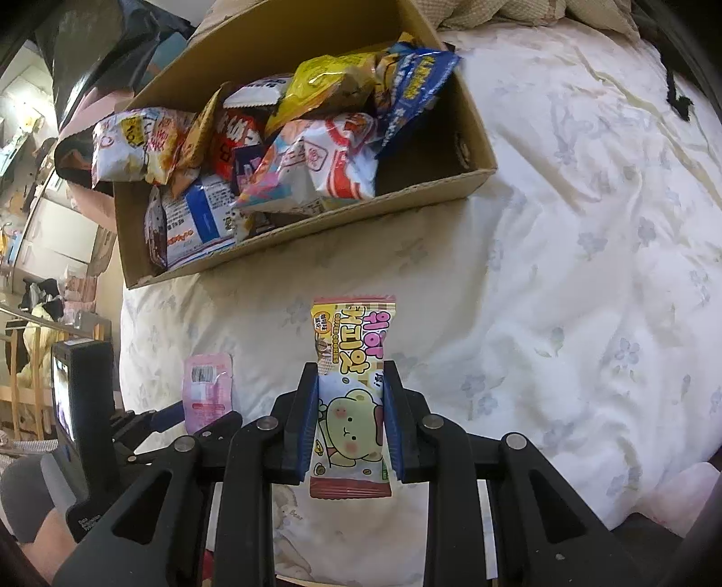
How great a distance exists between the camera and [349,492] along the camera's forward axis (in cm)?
9.8

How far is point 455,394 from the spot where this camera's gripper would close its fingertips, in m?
0.073

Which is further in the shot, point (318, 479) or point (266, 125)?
point (266, 125)

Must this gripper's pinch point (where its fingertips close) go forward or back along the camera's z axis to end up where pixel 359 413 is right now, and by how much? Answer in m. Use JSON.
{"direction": "back", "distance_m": 0.024}

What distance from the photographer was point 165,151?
17.2cm

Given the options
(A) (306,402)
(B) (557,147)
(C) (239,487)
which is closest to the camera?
(C) (239,487)

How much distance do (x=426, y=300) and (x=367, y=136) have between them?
0.369ft

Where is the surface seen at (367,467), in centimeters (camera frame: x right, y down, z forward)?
(0.7, 6.9, 10.0)

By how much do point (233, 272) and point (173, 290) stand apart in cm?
10.5

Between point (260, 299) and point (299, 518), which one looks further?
point (260, 299)

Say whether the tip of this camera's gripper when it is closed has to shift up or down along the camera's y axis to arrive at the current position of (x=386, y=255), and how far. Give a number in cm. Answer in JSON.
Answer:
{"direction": "up", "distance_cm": 6.9}

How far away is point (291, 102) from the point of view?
0.476ft

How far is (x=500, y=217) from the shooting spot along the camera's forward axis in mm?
167

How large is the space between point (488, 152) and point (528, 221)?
8.6 cm

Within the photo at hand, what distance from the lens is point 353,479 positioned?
9.9 centimetres

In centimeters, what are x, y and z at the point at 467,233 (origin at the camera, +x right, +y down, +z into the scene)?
(8.3, -4.7, 17.9)

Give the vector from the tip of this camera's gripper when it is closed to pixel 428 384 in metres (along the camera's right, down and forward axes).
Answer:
(0.048, 0.016, 0.035)

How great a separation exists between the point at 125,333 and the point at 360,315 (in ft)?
1.329

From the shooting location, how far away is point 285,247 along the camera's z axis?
0.234 meters

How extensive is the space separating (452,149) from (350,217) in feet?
0.311

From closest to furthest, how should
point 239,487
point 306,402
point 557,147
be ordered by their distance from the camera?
point 239,487 < point 306,402 < point 557,147

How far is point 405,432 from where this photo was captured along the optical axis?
0.241ft

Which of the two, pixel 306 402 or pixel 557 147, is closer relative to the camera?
pixel 306 402

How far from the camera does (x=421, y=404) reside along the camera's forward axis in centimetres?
8.8

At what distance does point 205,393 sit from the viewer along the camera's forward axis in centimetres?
22.5

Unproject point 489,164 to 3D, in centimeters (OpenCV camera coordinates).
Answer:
(6.4, -6.3, 10.6)

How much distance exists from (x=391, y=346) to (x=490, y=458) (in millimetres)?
120
